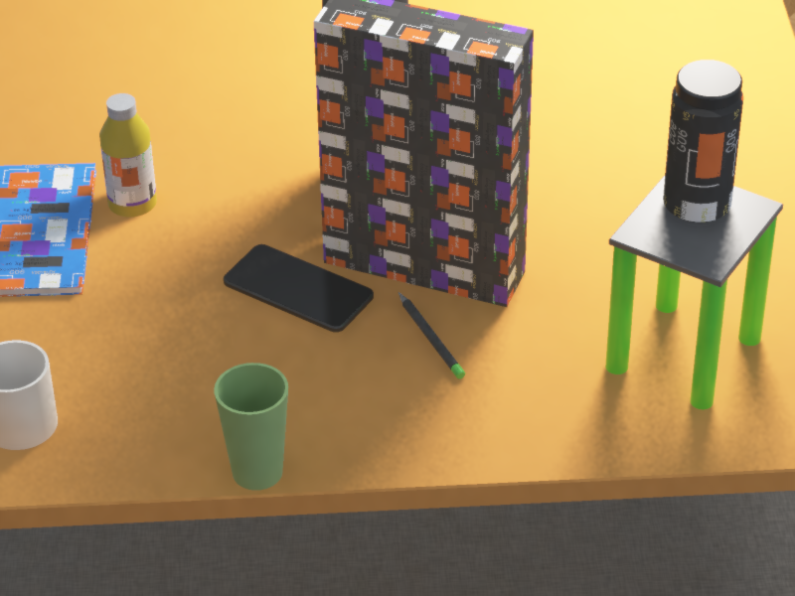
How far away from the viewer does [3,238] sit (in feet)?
7.77

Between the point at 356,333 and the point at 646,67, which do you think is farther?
the point at 646,67

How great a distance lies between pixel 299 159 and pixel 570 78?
339 mm

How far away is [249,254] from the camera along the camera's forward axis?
2.35 meters

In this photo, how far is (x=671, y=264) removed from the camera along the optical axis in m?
2.09

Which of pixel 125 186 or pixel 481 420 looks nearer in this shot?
pixel 481 420

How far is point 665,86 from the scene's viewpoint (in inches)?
101.23

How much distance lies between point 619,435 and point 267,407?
33.9 cm

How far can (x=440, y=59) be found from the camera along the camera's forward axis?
2.12 m

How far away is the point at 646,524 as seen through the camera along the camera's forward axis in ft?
10.43

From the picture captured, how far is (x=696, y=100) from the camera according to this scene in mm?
2032

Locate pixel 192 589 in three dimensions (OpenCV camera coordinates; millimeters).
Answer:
(-282, 401, 3099)

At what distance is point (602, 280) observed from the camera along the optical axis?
232.4 centimetres

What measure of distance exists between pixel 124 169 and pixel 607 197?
0.52 m

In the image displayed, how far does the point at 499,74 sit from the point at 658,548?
1.21 metres

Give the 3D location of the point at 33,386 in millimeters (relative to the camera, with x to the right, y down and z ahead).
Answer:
(-340, 83, 2108)

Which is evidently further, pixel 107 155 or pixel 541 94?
pixel 541 94
